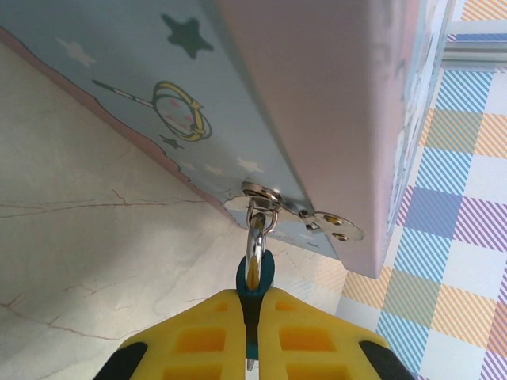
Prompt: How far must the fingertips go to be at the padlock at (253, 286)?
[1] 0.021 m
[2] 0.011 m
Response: [2] 0.011 m

